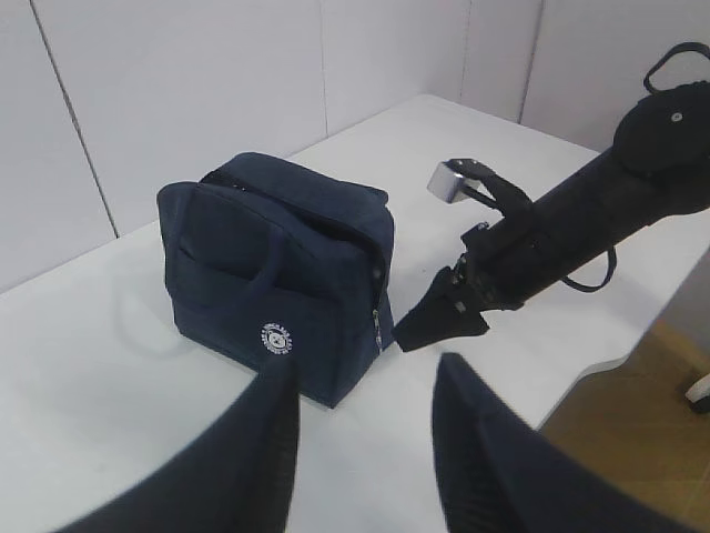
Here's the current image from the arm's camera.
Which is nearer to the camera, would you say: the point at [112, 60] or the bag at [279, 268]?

The bag at [279, 268].

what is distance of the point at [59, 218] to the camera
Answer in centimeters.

Approx. 66.6 centimeters.

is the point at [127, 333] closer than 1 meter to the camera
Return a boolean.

True

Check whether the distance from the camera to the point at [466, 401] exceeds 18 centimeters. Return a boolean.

False

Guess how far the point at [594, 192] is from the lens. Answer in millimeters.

Approx. 384 millimeters.

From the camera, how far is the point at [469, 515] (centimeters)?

Approx. 9.1 centimeters.

